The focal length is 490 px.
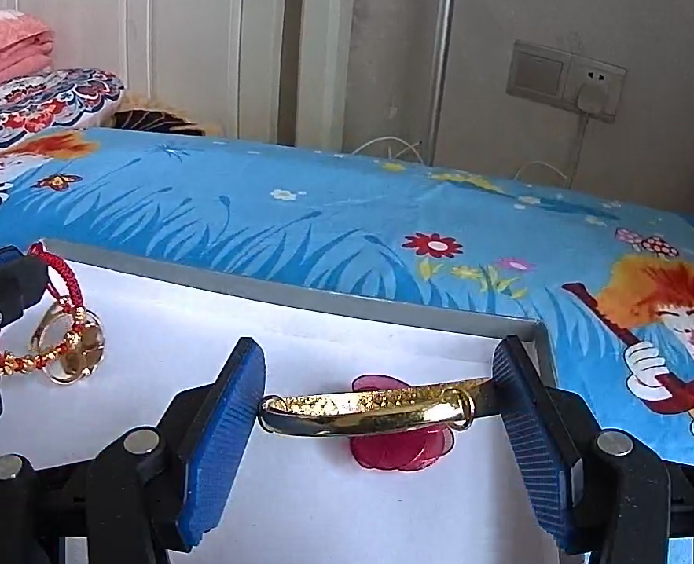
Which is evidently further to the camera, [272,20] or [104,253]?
[272,20]

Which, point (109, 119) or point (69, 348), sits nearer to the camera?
point (69, 348)

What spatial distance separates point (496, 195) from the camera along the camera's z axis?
404 mm

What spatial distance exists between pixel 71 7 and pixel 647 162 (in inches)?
49.24

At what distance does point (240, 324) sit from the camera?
0.244 m

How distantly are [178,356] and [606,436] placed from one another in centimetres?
20.3

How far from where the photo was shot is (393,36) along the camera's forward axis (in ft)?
2.281

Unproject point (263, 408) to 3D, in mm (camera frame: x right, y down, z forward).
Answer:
(-20, 30, 110)

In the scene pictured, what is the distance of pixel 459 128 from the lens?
0.728m

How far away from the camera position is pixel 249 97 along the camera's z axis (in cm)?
81.0

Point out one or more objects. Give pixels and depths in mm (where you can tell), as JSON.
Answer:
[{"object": "tray", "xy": [299, 292], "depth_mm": 237}, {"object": "gold bangle", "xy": [377, 412]}]

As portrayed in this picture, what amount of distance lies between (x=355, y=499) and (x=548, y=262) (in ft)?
0.742

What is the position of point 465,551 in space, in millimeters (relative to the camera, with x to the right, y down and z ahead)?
(42, 102, 158)

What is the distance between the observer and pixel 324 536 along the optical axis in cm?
16.4

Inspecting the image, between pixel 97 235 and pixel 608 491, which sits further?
pixel 97 235

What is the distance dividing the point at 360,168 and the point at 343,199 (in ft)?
0.183

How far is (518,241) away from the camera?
0.347m

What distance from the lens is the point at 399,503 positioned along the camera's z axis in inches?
6.92
